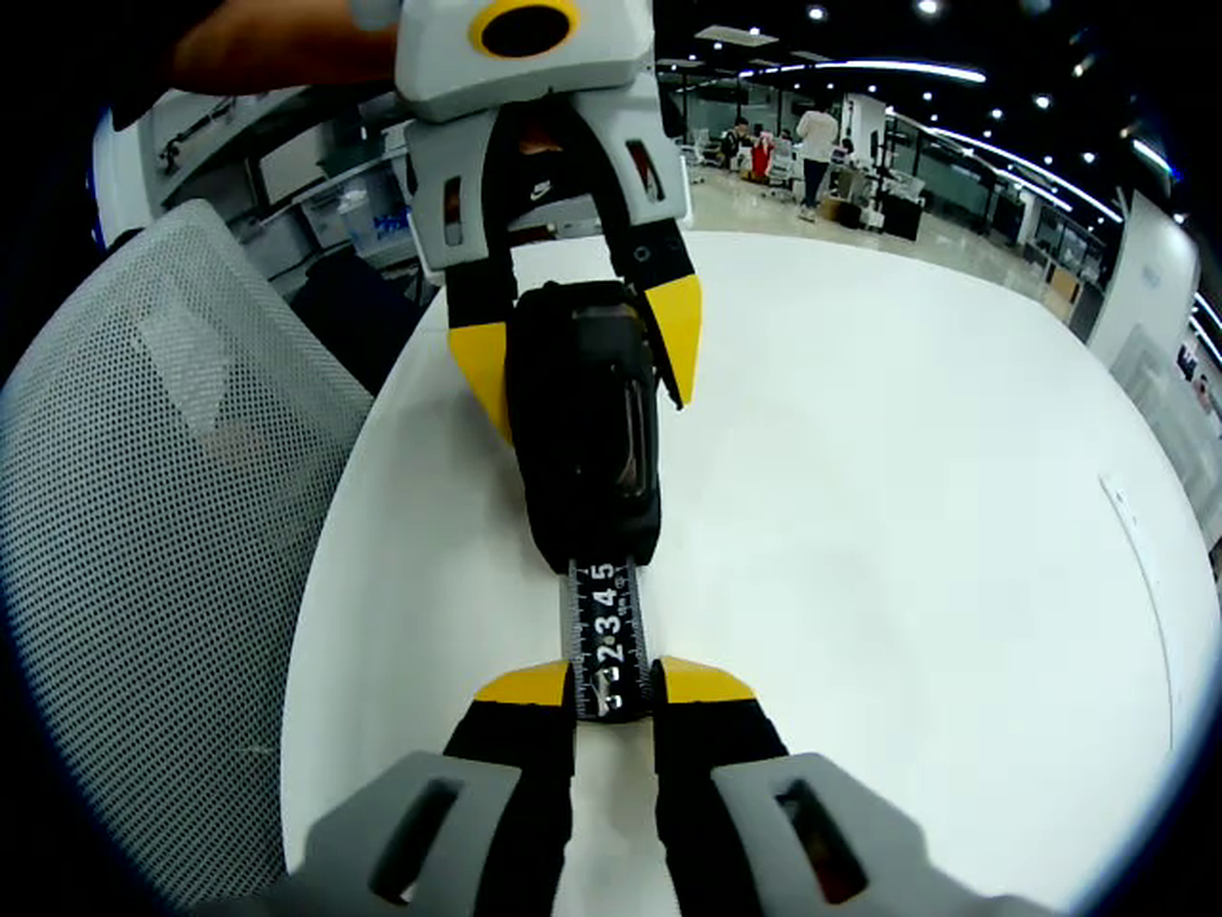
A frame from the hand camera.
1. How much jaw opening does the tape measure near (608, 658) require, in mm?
22
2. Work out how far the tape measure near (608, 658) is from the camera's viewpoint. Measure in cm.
11.4
